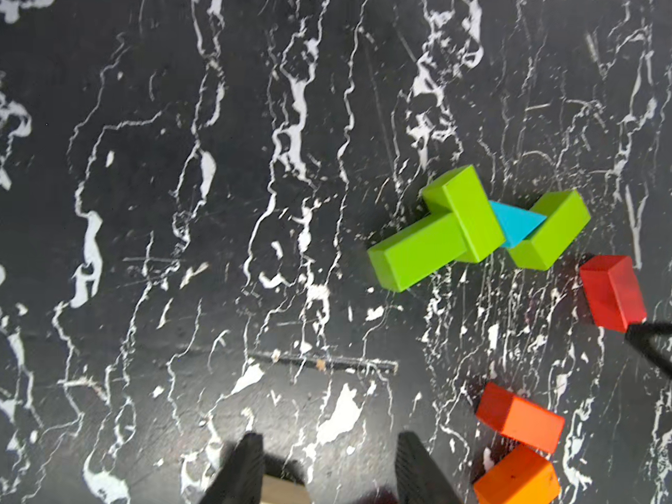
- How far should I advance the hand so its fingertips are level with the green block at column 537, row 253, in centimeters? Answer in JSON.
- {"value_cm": 17.4}
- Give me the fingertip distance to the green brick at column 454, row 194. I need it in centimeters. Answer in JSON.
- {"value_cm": 18.9}
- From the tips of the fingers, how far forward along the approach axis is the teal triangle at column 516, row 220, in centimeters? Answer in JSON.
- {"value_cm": 17.8}
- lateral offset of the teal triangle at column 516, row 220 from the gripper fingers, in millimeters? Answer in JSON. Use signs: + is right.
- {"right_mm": 136}
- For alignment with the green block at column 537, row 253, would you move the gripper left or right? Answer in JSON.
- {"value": "right"}
